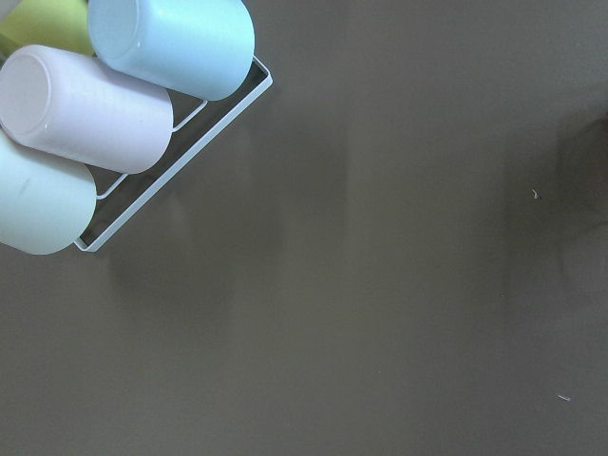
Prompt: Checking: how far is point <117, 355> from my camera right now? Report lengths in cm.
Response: 38.6 cm

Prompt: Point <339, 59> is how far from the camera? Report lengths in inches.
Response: 15.9 in

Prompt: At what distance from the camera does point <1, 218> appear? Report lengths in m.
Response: 0.262 m

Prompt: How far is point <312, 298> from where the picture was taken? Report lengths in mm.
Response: 377 mm

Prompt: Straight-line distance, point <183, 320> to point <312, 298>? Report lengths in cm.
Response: 11.4 cm

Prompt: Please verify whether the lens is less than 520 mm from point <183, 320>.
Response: yep

